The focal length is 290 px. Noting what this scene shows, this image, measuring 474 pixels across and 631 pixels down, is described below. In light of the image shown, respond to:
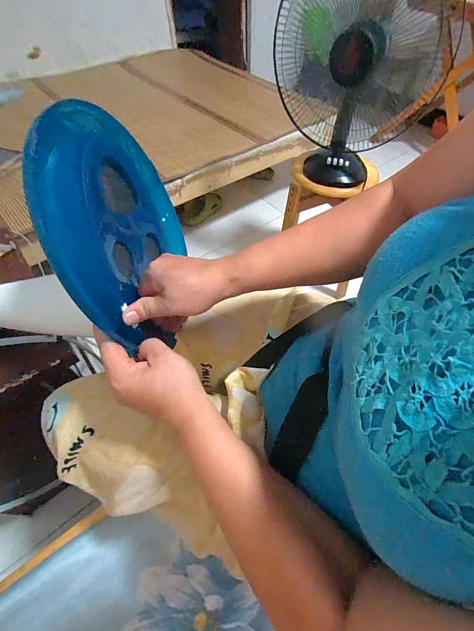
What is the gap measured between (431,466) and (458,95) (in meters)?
2.330

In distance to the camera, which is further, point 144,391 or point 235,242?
point 235,242

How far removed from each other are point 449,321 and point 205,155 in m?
1.130

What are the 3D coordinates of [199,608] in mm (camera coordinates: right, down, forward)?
(-45, 367, 360)

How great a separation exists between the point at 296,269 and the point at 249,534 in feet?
0.769

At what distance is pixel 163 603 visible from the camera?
0.362 metres

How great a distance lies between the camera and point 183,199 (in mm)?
1068

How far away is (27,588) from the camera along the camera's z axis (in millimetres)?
375

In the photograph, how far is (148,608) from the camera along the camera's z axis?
1.180 ft

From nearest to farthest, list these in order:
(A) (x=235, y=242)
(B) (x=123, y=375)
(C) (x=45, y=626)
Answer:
(B) (x=123, y=375)
(C) (x=45, y=626)
(A) (x=235, y=242)

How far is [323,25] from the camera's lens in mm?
675

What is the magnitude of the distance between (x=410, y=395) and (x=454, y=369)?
0.024m

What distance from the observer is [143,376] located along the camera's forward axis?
0.267 metres

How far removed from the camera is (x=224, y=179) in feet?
3.639

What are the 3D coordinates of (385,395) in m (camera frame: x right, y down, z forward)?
(0.082, 0.044, 0.150)

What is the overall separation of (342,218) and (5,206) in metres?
1.014

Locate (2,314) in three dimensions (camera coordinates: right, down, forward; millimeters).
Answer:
(-301, -2, 403)

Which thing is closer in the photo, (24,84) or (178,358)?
(178,358)

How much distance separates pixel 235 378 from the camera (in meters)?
0.401

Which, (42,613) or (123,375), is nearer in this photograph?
(123,375)

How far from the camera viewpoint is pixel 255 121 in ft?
3.961

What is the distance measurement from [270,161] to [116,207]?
3.488ft

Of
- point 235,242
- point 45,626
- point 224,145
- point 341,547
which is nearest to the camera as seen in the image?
point 341,547
